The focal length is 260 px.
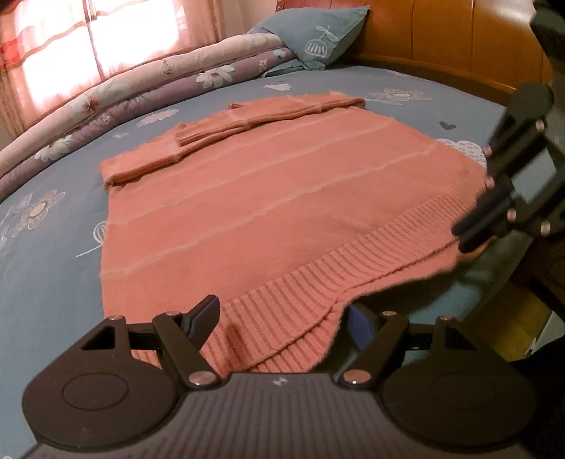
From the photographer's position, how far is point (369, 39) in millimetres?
840

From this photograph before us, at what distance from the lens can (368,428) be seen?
0.129ft

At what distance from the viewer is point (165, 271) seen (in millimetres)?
214

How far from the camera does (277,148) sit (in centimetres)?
35.9

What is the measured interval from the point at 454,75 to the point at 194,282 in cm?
96.5

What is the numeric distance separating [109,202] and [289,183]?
25.6cm

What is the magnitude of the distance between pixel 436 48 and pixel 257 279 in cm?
99.3

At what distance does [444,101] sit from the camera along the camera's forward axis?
0.514 m

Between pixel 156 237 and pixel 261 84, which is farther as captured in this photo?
pixel 261 84

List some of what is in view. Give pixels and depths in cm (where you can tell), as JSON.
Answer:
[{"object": "blue flower-printed bedsheet", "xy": [53, 282]}, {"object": "ribbed hem", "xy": [310, 281], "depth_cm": 18.9}, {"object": "orange wooden headboard", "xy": [441, 31]}, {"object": "lit pink curtain", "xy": [71, 38]}, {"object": "rolled floral quilt", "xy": [141, 92], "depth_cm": 78.9}]

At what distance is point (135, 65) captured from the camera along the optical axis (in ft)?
5.487

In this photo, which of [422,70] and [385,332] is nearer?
[385,332]

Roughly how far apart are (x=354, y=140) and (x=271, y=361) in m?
0.313

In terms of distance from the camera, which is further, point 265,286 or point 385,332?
point 265,286

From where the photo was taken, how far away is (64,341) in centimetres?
16.9

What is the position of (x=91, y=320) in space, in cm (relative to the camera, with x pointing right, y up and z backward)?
(-17.1, -7.4, -18.5)

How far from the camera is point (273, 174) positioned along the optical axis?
0.305 metres

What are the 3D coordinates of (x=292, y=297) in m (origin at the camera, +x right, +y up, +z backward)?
(0.008, -0.041, -0.181)
